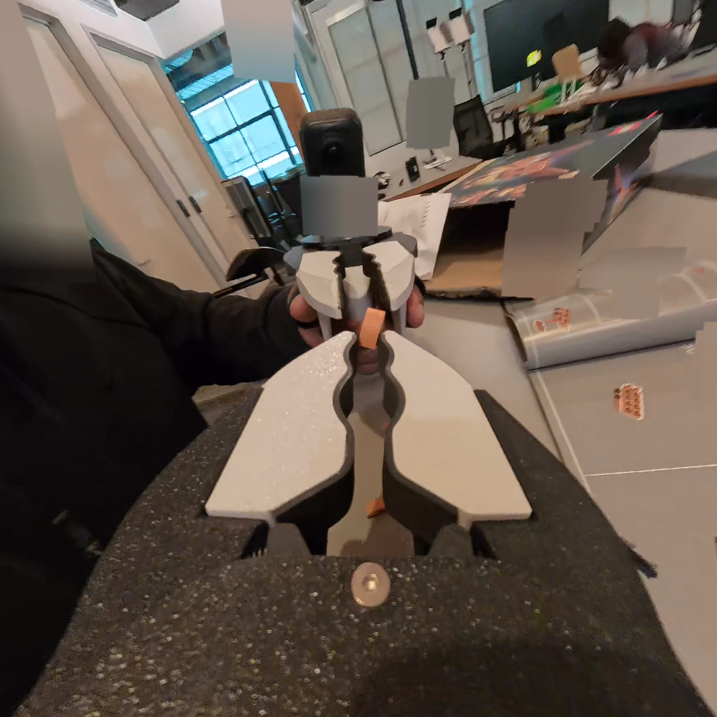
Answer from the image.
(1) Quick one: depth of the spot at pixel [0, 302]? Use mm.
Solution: The camera is 239 mm from the spot at pixel [0, 302].
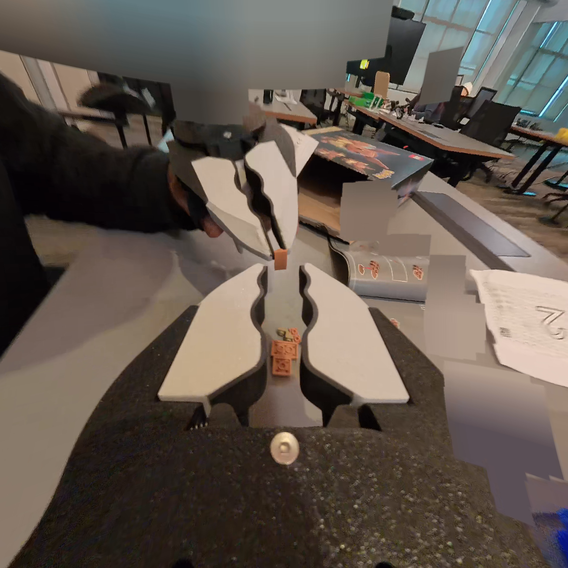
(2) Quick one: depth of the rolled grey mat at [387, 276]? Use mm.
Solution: The camera is 263 mm from the rolled grey mat at [387, 276].
